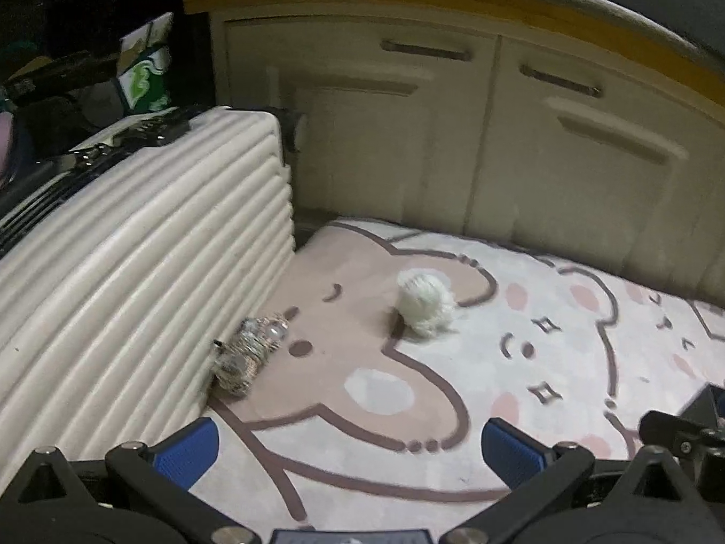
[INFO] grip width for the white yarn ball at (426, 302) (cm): 6.2
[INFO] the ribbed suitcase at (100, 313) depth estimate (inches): 8.4
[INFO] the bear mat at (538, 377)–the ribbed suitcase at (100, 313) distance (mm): 381
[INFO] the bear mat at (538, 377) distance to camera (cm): 36.8
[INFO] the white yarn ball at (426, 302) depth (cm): 38.0
